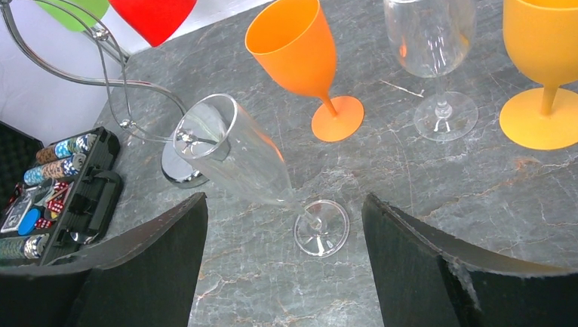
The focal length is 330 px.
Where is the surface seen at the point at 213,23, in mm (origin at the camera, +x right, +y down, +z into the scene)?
(-179, -331, 764)

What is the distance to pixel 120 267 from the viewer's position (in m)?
0.072

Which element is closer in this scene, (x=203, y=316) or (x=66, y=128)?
(x=203, y=316)

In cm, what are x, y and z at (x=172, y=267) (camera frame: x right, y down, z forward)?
(-3.7, 3.3, 10.4)

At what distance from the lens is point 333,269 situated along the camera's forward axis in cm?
34.7

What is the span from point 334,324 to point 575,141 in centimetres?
28.3

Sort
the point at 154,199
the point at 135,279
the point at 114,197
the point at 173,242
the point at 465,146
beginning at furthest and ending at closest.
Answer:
1. the point at 114,197
2. the point at 154,199
3. the point at 465,146
4. the point at 173,242
5. the point at 135,279

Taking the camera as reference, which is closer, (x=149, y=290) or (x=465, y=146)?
(x=149, y=290)

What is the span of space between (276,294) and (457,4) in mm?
320

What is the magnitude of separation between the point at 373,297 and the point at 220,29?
2.118ft

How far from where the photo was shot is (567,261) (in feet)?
0.856

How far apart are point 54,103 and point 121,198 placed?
0.404 m

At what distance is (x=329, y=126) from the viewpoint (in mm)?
440

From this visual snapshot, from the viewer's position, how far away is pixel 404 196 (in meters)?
0.349

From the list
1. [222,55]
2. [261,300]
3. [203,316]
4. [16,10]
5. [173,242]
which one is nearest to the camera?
[173,242]

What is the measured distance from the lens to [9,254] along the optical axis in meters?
0.559

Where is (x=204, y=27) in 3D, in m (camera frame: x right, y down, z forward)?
(-0.201, -0.324, 0.772)

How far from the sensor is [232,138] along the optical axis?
0.675 ft

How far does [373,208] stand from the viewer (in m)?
0.130

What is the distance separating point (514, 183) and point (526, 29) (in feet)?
0.497

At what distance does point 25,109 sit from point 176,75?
1.199 feet

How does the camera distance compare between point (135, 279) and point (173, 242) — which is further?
point (173, 242)

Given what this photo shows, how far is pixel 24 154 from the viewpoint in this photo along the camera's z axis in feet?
2.310
